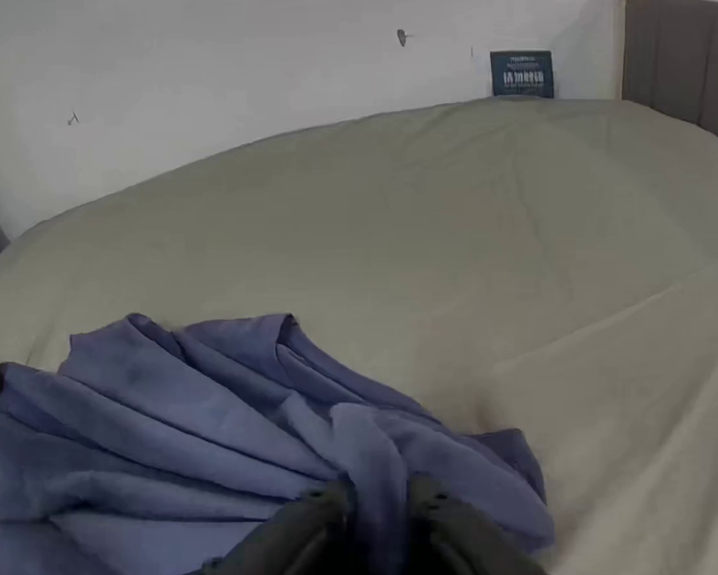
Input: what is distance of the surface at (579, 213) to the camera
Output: 35.7 cm.
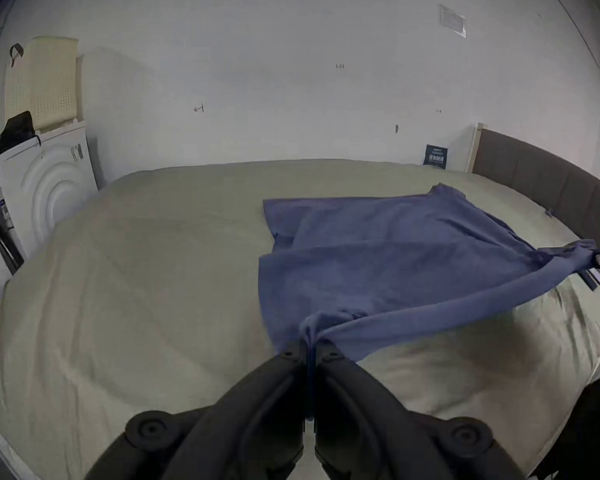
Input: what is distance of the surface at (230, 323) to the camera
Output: 23.4 cm.
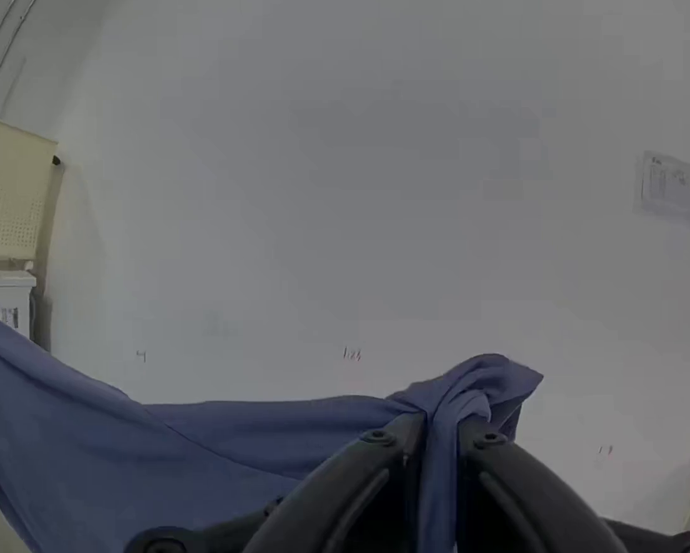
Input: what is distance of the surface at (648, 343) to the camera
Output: 56.7 cm.
